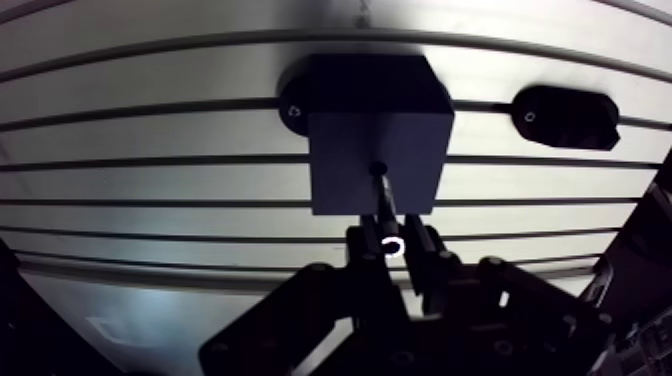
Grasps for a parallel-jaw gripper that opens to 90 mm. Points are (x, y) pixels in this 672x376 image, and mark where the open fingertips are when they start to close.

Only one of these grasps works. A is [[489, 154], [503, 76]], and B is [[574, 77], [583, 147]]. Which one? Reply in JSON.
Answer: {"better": "B", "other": "misses"}

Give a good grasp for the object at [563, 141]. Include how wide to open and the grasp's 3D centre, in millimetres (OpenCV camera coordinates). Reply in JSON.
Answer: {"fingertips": [[558, 151], [582, 72]], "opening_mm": 73, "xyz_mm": [191, -60, 244]}

